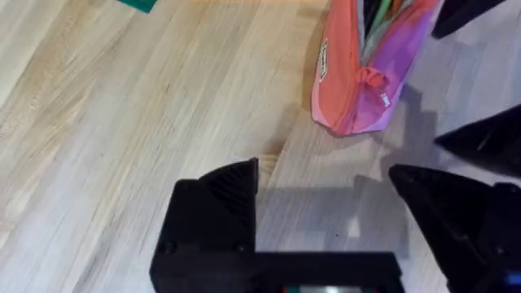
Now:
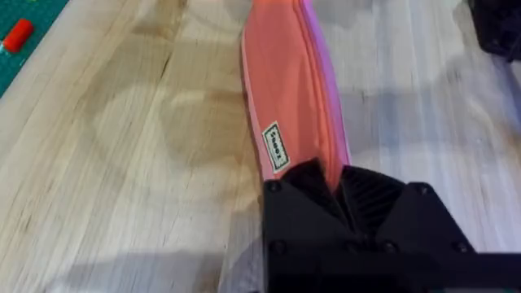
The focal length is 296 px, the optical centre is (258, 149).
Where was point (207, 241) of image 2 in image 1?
[279, 122]
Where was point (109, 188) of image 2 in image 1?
[218, 73]
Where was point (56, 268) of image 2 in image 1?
[182, 118]
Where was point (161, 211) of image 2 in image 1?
[250, 95]
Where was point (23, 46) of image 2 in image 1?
out of view
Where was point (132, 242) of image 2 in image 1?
[228, 112]
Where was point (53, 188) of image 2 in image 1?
[183, 67]
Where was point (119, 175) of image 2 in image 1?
[225, 65]
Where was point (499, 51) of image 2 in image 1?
out of view
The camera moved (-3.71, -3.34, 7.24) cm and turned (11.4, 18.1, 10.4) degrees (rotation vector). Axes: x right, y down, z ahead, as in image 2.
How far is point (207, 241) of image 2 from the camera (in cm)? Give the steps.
In image 1: (279, 122)
Lens distortion: small
With the camera's turn undone = (279, 122) rotated by (-11.4, -18.1, -10.4) degrees = (184, 187)
Shift in y = 187 - 241 = -54 px
Pixels from centre = 187 - 149 = 38 px
Depth = (focal length * move down - pixels from centre * move ahead) / shift = (296 * (-3.34) - 38 * 7.24) / (-54) = (-988.64 - 275.12) / (-54) = -1263.76 / (-54) = 23.4 cm
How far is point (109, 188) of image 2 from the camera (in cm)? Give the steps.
In image 1: (218, 73)
Lens distortion: small
With the camera's turn undone = (218, 73) rotated by (-11.4, -18.1, -10.4) degrees = (109, 147)
Shift in y = 147 - 188 = -41 px
Pixels from centre = 147 - 149 = -2 px
Depth = (focal length * move down - pixels from centre * move ahead) / shift = (296 * (-3.34) - (-2) * 7.24) / (-41) = (-988.64 - (-14.48)) / (-41) = -974.16 / (-41) = 23.8 cm
